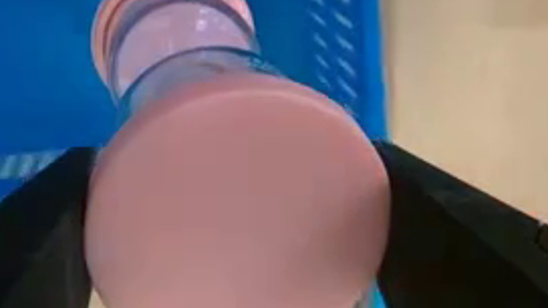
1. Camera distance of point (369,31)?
around 18.8 centimeters
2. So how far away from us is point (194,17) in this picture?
around 13.4 centimeters
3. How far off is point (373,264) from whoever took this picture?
around 9.9 centimeters
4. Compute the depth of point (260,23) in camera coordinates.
around 22.4 centimeters
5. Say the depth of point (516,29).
around 23.3 centimeters
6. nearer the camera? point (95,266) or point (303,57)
point (95,266)
